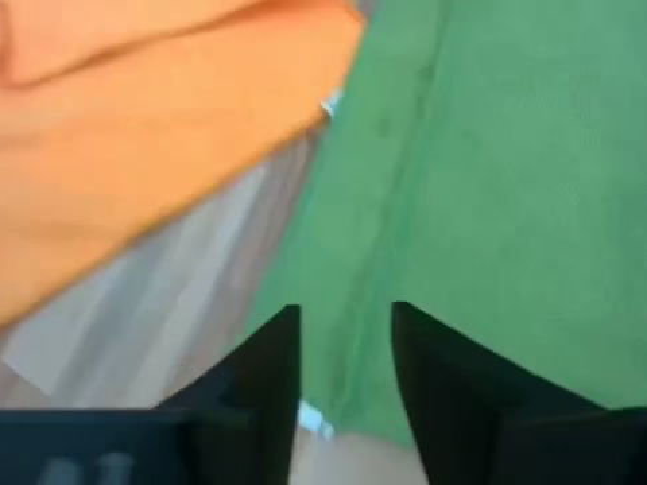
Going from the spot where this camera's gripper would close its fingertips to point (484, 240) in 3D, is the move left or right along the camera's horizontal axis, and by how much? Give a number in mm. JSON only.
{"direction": "right", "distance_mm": 65}

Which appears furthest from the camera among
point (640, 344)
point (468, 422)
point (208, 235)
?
point (208, 235)

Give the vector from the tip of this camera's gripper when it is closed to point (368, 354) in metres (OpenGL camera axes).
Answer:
(0.014, -0.029, -0.080)

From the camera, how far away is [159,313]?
218 mm

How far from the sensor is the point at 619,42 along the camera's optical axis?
21.1 centimetres

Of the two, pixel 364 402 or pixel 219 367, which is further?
pixel 364 402

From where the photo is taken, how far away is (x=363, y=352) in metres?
0.191

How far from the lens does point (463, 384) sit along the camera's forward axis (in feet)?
0.223

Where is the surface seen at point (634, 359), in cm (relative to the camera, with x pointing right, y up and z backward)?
(11.8, -4.4, -16.9)

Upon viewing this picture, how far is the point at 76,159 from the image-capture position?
0.260 metres

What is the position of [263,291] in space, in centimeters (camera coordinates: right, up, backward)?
(-2.9, -2.4, -21.0)

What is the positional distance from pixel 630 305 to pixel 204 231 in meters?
0.194

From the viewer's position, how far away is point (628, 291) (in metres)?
0.177

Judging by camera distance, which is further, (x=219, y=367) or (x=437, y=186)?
(x=437, y=186)

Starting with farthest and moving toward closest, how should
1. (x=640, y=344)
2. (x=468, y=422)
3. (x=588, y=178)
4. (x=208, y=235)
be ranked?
(x=208, y=235)
(x=588, y=178)
(x=640, y=344)
(x=468, y=422)

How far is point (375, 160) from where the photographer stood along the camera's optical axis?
219 millimetres

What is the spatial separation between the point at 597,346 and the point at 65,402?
0.245 meters

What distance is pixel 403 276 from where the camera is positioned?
197mm

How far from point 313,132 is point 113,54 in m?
0.155

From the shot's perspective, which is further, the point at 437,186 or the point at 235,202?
the point at 235,202

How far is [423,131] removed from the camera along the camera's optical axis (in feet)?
0.717

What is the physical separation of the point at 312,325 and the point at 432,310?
5.3cm

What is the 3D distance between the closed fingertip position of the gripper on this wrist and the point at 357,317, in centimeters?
8.8

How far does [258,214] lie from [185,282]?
5.1 cm

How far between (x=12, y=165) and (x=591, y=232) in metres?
0.326

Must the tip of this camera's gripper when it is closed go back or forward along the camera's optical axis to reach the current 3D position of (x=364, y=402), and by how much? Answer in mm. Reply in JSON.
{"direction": "forward", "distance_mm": 74}

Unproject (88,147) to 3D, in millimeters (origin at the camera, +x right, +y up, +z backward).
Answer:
(-145, 58, -261)
